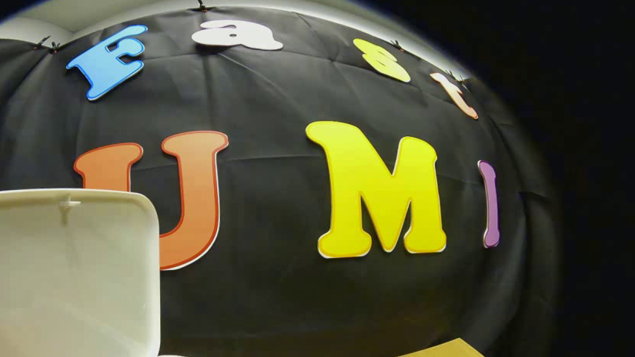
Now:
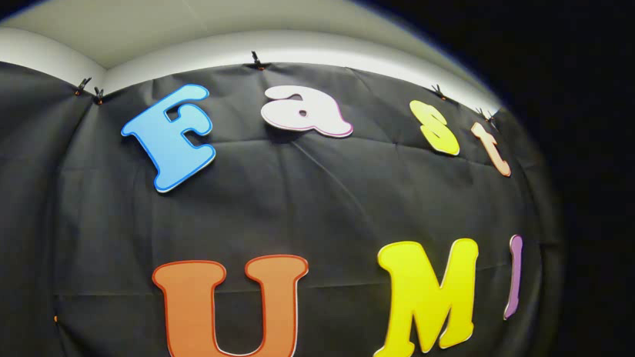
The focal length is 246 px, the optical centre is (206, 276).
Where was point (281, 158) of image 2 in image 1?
[206, 64]
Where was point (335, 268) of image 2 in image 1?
[258, 141]
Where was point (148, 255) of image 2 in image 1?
[72, 149]
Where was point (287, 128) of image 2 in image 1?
[214, 44]
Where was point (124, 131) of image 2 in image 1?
[69, 65]
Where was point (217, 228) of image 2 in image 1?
[137, 117]
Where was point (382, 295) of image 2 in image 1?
[318, 170]
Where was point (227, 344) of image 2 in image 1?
hidden
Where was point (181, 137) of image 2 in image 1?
[115, 60]
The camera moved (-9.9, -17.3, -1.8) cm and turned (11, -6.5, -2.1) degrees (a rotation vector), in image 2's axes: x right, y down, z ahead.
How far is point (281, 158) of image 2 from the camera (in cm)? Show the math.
In image 1: (206, 64)
Lens distortion: too large to triangulate
Depth ≈ 44.6 cm
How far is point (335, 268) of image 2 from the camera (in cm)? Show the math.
In image 1: (258, 141)
Lens distortion: too large to triangulate
Depth ≈ 41.6 cm
